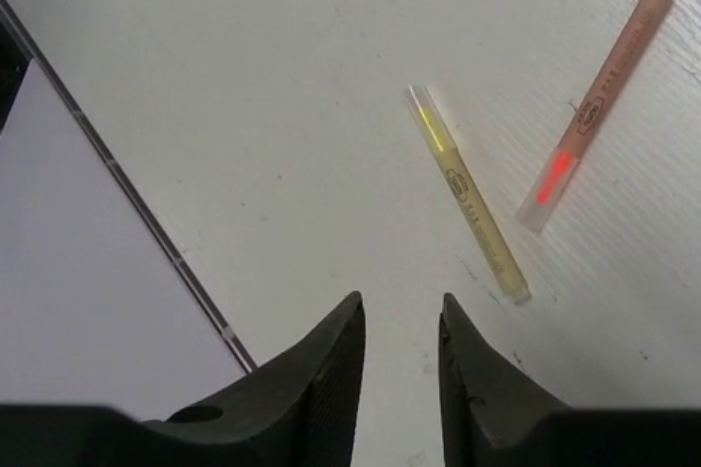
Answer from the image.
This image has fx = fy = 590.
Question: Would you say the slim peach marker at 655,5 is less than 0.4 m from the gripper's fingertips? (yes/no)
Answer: Yes

